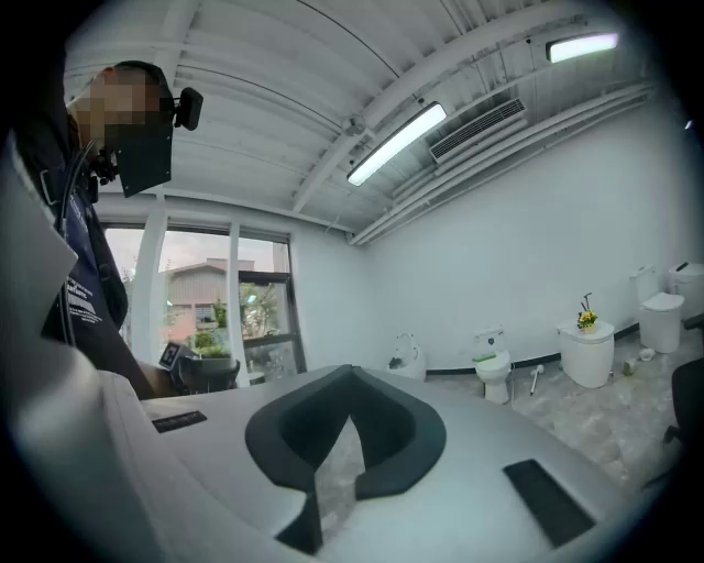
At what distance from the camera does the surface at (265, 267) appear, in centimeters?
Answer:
It's roughly 351.5 centimeters from the lens.
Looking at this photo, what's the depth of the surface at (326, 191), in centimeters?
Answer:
Looks like 336.8 centimeters.
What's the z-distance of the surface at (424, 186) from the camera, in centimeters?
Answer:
That's 312.2 centimeters.
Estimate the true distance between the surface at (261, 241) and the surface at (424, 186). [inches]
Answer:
Somewhere around 152.9 inches.
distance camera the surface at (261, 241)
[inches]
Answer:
Around 140.6 inches.
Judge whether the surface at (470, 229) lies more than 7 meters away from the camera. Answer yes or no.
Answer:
no
